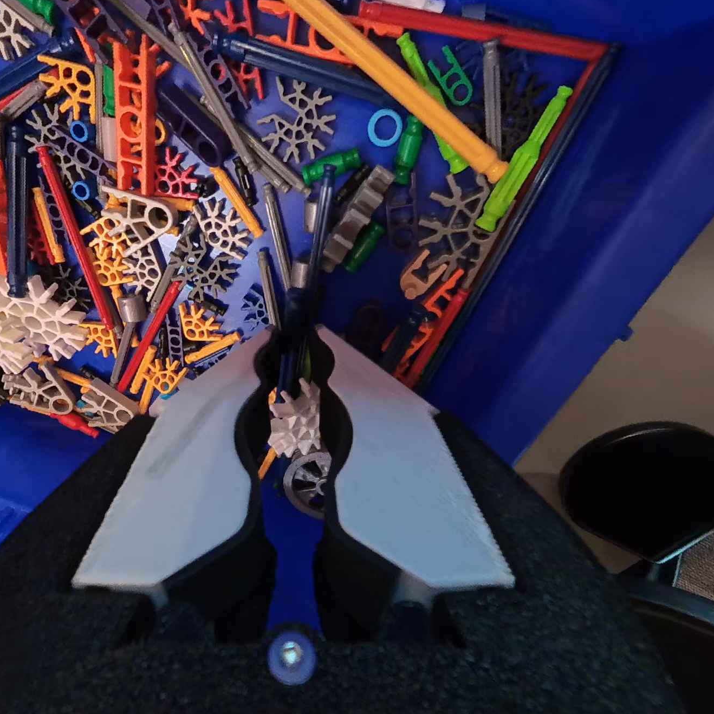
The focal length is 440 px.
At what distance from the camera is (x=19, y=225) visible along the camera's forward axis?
133mm

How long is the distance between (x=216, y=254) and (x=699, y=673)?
186 millimetres

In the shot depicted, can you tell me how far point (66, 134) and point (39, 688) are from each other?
14.4 centimetres

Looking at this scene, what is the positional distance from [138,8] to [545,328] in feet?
0.437

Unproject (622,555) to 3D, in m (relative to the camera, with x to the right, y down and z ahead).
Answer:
(0.117, 0.091, 0.212)

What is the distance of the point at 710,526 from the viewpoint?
19.5cm

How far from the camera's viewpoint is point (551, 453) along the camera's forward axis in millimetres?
189

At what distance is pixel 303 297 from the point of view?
0.444 ft

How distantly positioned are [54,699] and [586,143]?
5.90 inches

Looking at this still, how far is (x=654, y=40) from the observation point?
0.357 ft

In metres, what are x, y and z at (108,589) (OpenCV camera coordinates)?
(-0.036, 0.033, 0.056)

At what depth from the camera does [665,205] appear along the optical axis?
9.6 centimetres

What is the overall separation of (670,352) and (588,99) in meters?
0.092

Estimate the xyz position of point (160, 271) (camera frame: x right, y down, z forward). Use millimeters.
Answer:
(-72, -30, 148)

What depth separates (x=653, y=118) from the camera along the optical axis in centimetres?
10.1

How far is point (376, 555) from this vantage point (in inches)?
2.60

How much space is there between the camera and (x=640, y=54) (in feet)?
0.369
